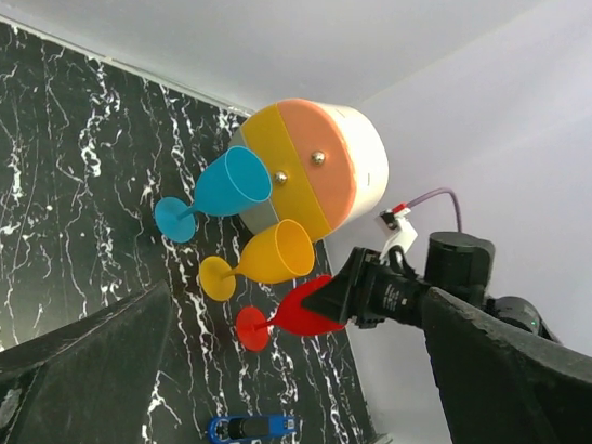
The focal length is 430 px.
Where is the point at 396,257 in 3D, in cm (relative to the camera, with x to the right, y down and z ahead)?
(12.7, 4.4, 53.3)

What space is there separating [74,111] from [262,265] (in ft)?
1.104

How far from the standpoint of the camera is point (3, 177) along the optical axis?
48.3cm

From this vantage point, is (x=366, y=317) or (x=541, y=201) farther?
(x=541, y=201)

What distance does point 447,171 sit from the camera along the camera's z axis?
0.882m

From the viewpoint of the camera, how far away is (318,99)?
98.2cm

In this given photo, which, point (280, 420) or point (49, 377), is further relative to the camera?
point (280, 420)

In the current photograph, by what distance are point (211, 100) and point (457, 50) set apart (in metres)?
0.522

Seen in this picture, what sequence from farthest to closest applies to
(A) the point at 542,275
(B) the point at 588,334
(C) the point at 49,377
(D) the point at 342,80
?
1. (D) the point at 342,80
2. (A) the point at 542,275
3. (B) the point at 588,334
4. (C) the point at 49,377

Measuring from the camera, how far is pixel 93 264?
20.84 inches

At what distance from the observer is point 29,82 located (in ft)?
1.811

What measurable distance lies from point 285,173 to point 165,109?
0.240m

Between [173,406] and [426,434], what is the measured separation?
56.8 centimetres

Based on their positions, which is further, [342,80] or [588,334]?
[342,80]

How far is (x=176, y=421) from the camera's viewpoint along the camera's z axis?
0.538m

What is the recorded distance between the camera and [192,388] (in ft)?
1.879

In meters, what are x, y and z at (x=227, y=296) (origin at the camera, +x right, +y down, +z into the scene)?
(-0.110, 0.120, 0.683)

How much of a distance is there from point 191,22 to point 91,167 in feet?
0.946

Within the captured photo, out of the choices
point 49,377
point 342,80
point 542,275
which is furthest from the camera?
point 342,80

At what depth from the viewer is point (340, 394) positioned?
825 millimetres

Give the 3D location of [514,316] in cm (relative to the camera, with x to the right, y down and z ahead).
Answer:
(22.8, 9.8, 43.2)

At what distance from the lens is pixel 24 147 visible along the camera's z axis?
51.5 centimetres

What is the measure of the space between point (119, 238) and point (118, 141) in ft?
0.506
